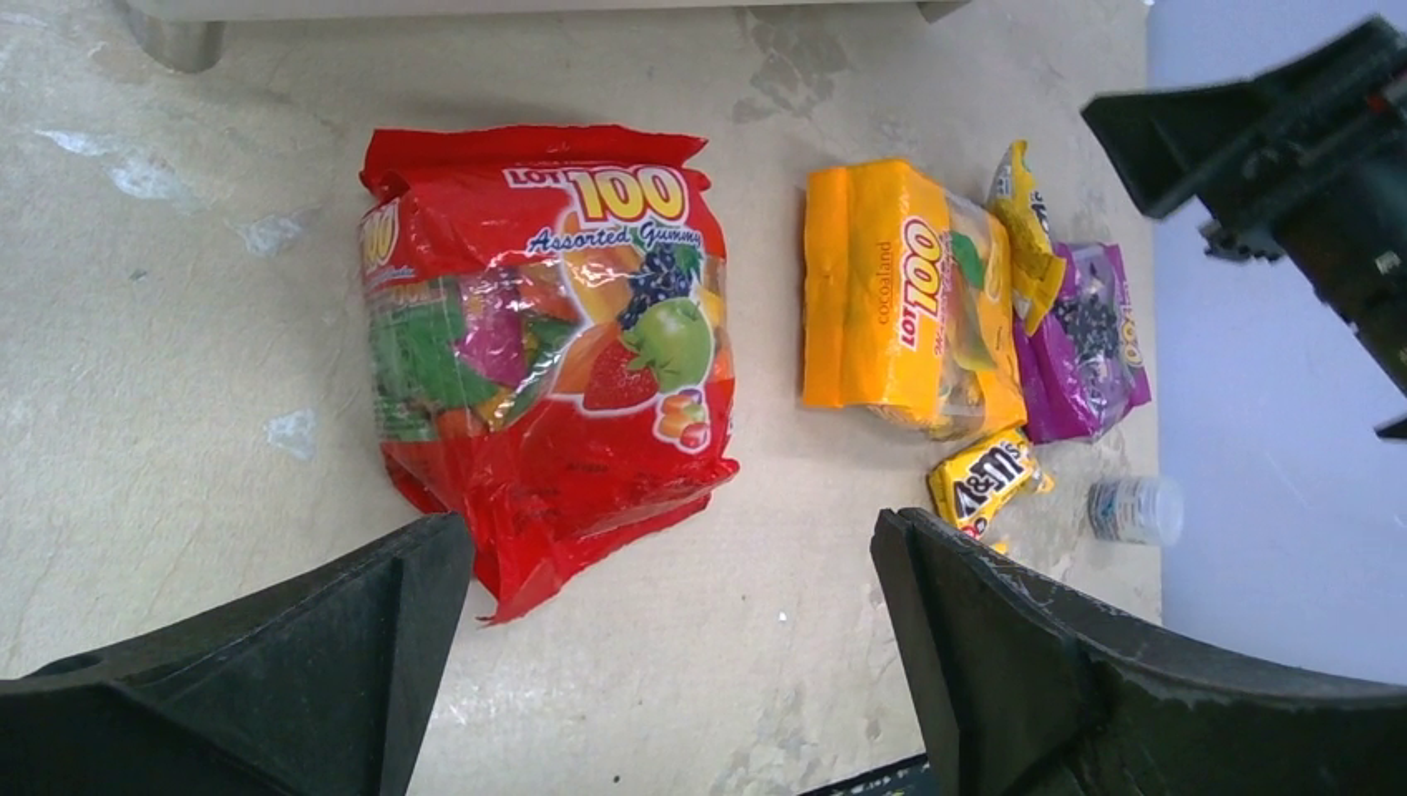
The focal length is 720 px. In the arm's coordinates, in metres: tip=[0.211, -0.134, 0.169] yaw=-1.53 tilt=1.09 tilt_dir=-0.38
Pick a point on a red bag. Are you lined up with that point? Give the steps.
Red bag: pixel (545, 236)
Going straight down, the gripper lands at: (433, 507)
Error right in the picture ≈ 0.006 m
Error up in the picture ≈ 0.086 m
Picture right, in the arm's axes = (cos(yaw), sin(yaw)) = (cos(-1.53), sin(-1.53)) = (0.041, -0.999)
Picture up, in the arm's axes = (-sin(yaw), cos(yaw)) = (0.999, 0.041)
Move = error right · picture right + error up · picture up = 0.006 · (0.041, -0.999) + 0.086 · (0.999, 0.041) = (0.086, -0.002) m
Target = tip + move = (0.211, -0.134) + (0.086, -0.002) = (0.297, -0.136) m
Length of the move = √(0.086² + (-0.002)²) = 0.086 m
Lined up (within 0.02 m)? 0.086 ≥ 0.02, so no
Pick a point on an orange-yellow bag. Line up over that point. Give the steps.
Orange-yellow bag: pixel (911, 355)
Going straight down, the gripper lands at: (433, 507)
Error right in the picture ≈ 0.210 m
Error up in the picture ≈ 0.073 m
Picture right, in the arm's axes = (cos(yaw), sin(yaw)) = (cos(-1.53), sin(-1.53)) = (0.041, -0.999)
Picture up, in the arm's axes = (-sin(yaw), cos(yaw)) = (0.999, 0.041)
Move = error right · picture right + error up · picture up = 0.210 · (0.041, -0.999) + 0.073 · (0.999, 0.041) = (0.082, -0.207) m
Target = tip + move = (0.211, -0.134) + (0.082, -0.207) = (0.293, -0.341) m
Length of the move = √(0.082² + (-0.207)²) = 0.223 m
Lined up to begin with (within 0.02 m)? 0.223 ≥ 0.02, so no
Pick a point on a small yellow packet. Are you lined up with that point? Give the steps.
Small yellow packet: pixel (1012, 199)
Going straight down, the gripper lands at: (433, 507)
Error right in the picture ≈ 0.350 m
Error up in the picture ≈ 0.198 m
Picture right, in the arm's axes = (cos(yaw), sin(yaw)) = (cos(-1.53), sin(-1.53)) = (0.041, -0.999)
Picture up, in the arm's axes = (-sin(yaw), cos(yaw)) = (0.999, 0.041)
Move = error right · picture right + error up · picture up = 0.350 · (0.041, -0.999) + 0.198 · (0.999, 0.041) = (0.212, -0.342) m
Target = tip + move = (0.211, -0.134) + (0.212, -0.342) = (0.423, -0.476) m
Length of the move = √(0.212² + (-0.342)²) = 0.402 m
Lined up (within 0.02 m)? 0.402 ≥ 0.02, so no
